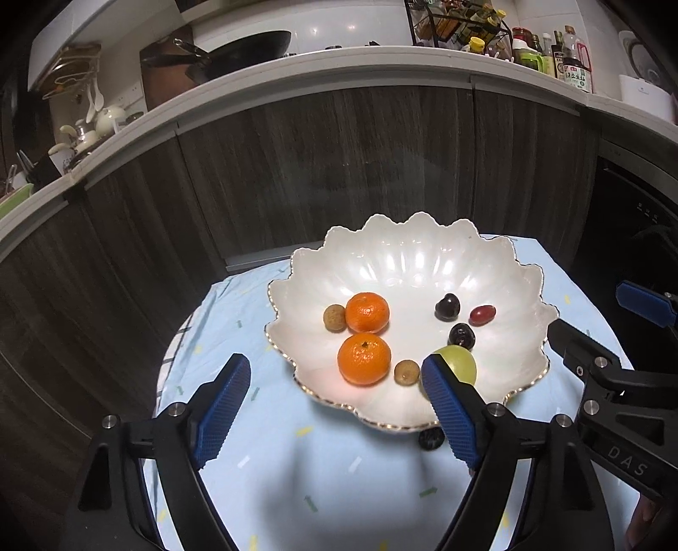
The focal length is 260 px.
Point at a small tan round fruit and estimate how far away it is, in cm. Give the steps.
Pixel: (335, 314)
Opposite edges: (332, 305), (335, 331)
Size in pixels = √((335 − 332)² + (331 − 305)²) = 26 px
True size ≈ 2.8 cm
Distance from the camera = focal length × true size / size in pixels = 260 × 2.8 / 26 = 28.0 cm
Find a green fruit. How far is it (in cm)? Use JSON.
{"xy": [460, 360], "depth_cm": 18.1}
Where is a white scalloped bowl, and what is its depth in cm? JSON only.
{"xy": [415, 261], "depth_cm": 33.3}
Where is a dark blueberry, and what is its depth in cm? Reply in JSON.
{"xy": [448, 308], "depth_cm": 25.8}
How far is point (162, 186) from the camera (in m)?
0.444
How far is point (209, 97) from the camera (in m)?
0.329
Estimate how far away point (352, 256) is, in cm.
33.2
